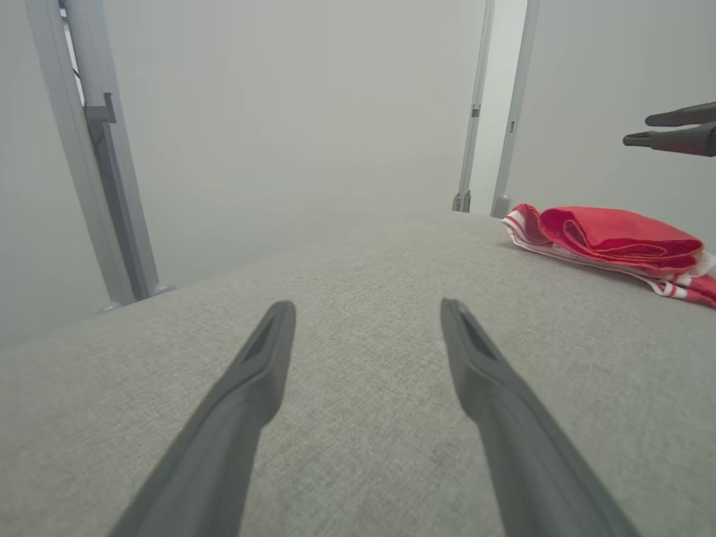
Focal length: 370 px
Prompt: Distance of pixel (427, 246) from the lens in inches? Leave out the unit.
Response: 17.5

Prompt: Taking pixel (68, 24) as the closer one, how much farther is pixel (426, 81) in inches? Leave out the unit.
Response: 19.0

Prompt: Find the depth of pixel (463, 48). Measure in inches. Leave out the unit.
Response: 37.2

Prompt: From the camera's point of view, which is nearer: pixel (133, 460) or pixel (465, 387)?
Response: pixel (465, 387)

Prompt: How far does pixel (325, 357) lie from the point of view of this shot in inches? Leave out the unit.
Response: 8.7

Prompt: Compute the norm of the vector from pixel (465, 387) to pixel (427, 246). Measure in inches. Leave out the unit.
Response: 14.6

